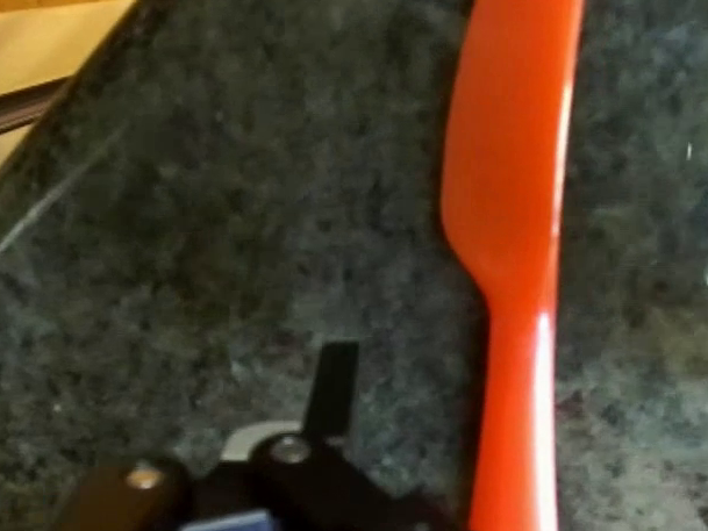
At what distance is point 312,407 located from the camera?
0.132 metres

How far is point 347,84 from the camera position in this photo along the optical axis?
0.160m

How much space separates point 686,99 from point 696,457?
7.5 centimetres

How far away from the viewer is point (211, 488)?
11.8 centimetres

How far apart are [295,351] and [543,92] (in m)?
0.073

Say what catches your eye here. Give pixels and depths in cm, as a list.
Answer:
- dark stone counter (209, 199): 17.2 cm

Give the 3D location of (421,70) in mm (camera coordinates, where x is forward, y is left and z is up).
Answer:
(157, -13, 36)

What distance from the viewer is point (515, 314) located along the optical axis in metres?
0.166

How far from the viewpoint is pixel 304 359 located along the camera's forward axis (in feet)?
0.592

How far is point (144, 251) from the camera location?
0.178 m

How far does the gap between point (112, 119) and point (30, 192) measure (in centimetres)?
2.5

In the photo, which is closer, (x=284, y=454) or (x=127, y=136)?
(x=284, y=454)

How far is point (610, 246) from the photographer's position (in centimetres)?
16.2

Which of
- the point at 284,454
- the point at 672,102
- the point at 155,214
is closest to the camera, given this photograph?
the point at 284,454

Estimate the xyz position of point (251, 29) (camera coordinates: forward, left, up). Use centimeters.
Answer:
(16.0, 1.9, 4.3)

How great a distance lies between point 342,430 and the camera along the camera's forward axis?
0.419 ft
